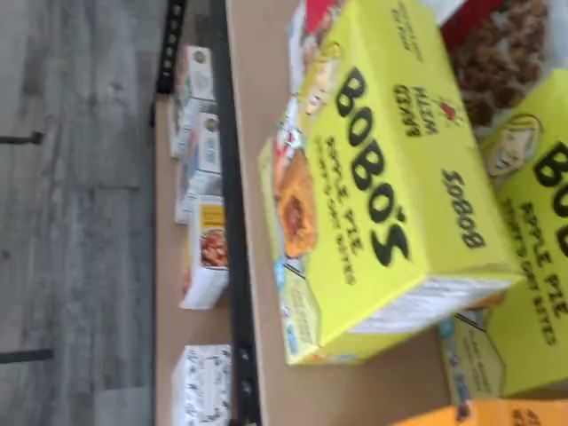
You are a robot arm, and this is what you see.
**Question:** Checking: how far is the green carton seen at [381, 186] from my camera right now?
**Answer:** 233 millimetres

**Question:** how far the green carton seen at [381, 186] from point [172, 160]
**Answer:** 949 millimetres

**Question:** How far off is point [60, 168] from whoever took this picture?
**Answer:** 1121 millimetres

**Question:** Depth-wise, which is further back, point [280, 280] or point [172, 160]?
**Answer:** point [172, 160]

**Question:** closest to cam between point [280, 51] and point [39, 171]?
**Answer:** point [280, 51]

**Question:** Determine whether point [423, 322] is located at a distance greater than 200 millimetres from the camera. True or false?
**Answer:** true

